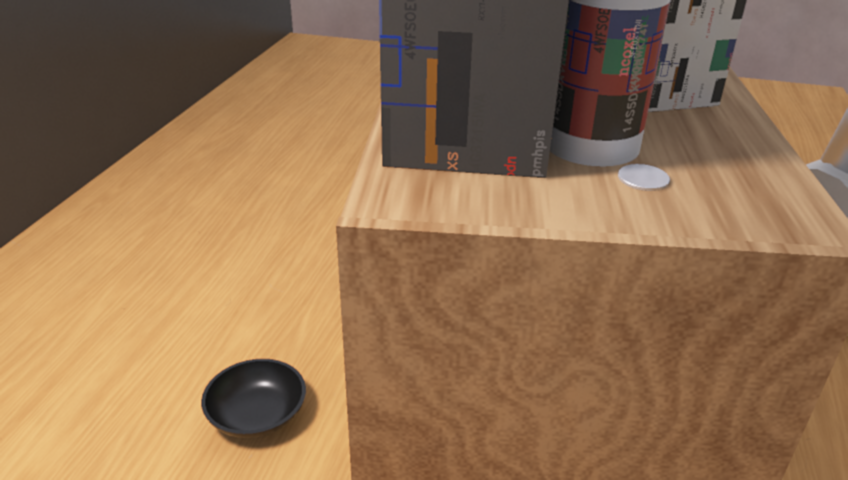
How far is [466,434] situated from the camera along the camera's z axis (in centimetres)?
39.7

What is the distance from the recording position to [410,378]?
37.7cm

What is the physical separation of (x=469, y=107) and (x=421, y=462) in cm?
20.4

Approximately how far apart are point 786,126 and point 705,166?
0.779 meters

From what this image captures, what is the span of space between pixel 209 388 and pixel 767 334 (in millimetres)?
407

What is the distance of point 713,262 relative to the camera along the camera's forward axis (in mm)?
322

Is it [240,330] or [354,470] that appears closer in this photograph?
[354,470]

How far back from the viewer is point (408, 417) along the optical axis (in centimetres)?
39.4

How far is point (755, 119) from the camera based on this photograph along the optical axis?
0.438 meters

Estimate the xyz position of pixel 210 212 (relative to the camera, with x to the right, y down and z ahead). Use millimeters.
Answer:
(-246, -32, 825)

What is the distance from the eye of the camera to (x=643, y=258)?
32.4 cm

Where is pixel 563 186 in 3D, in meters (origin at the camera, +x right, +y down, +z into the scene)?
(0.071, -0.027, 0.364)

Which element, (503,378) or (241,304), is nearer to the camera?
(503,378)

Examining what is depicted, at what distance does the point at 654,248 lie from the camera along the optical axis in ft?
1.050

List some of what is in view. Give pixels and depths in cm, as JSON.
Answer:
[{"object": "coin", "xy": [643, 177], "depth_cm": 36.9}]

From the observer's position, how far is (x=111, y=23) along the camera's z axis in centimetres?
87.4

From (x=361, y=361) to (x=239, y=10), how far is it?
37.54 inches

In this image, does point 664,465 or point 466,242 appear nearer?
point 466,242
